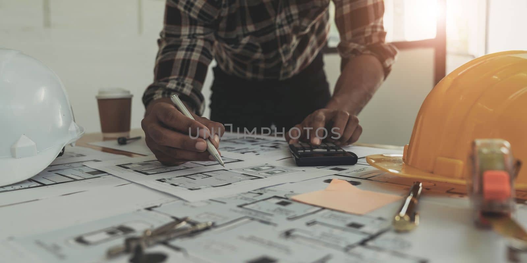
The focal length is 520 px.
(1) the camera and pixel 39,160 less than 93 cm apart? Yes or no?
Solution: Yes
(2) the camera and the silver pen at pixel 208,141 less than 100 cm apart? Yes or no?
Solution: Yes
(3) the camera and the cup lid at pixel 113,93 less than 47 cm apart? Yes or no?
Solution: No
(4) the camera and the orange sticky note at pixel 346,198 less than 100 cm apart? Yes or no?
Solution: Yes
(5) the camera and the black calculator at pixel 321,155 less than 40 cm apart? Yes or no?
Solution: No
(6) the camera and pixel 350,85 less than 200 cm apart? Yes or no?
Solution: Yes
